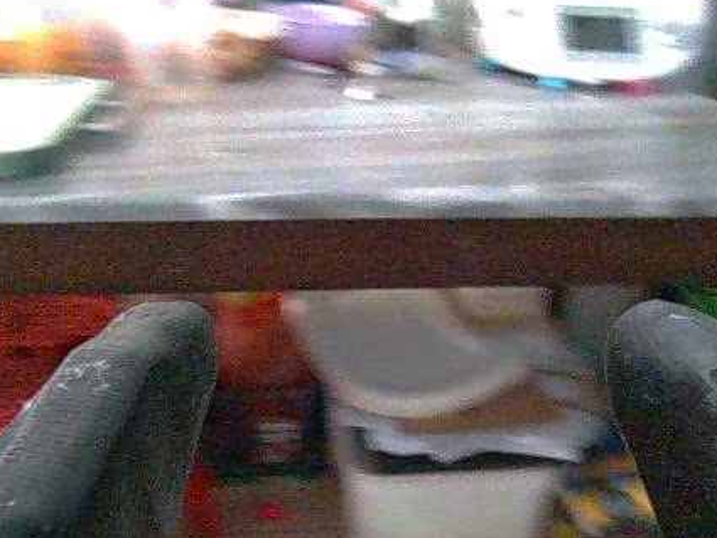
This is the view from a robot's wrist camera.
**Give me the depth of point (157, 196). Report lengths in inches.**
19.1in.

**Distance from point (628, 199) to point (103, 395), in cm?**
50.1cm.

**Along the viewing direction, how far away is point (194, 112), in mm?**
689mm.

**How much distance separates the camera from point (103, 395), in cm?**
6.9cm.

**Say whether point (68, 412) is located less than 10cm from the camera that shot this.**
Yes.

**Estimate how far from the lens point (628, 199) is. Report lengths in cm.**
51.0cm.

